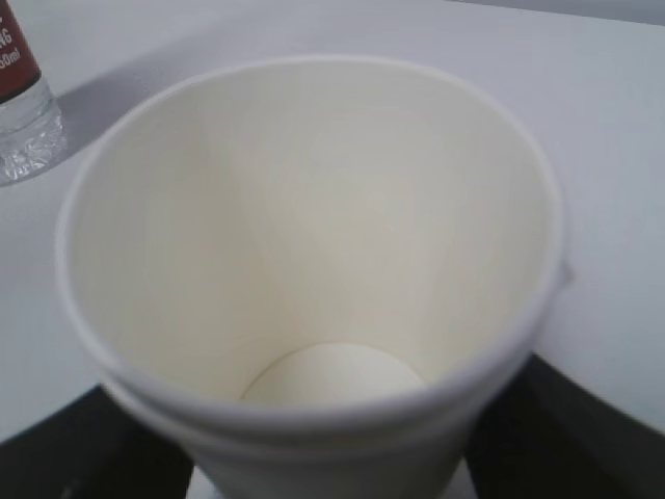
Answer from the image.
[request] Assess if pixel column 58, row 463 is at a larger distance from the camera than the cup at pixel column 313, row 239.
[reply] no
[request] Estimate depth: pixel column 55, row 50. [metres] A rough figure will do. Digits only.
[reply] 0.37
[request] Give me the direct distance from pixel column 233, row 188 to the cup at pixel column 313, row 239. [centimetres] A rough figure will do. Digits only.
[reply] 3
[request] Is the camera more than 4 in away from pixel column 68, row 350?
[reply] yes
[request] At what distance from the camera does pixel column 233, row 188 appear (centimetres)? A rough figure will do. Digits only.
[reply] 11
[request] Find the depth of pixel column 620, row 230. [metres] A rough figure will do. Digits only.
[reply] 0.19
